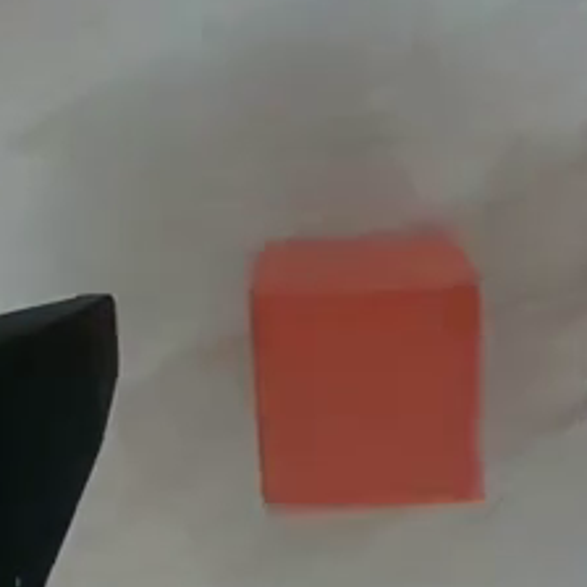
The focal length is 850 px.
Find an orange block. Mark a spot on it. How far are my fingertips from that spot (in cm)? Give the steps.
Where the fingertips would meet: at (373, 334), depth ≈ 11.0 cm
Orange block: at (365, 305), depth ≈ 10.9 cm
Ahead = object depth − fingertip depth = 10.9 − 11.0 = -0.1 cm
Right of the fingertips ≈ -0.1 cm
Down from the fingertips ≈ -0.4 cm
Total distance = √(ahead² + right² + down²) = √((-0.1)² + (-0.1)² + (-0.4)²) = 0.4 cm
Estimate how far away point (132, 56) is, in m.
0.14
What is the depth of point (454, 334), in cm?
10.9
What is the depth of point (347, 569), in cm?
15.2
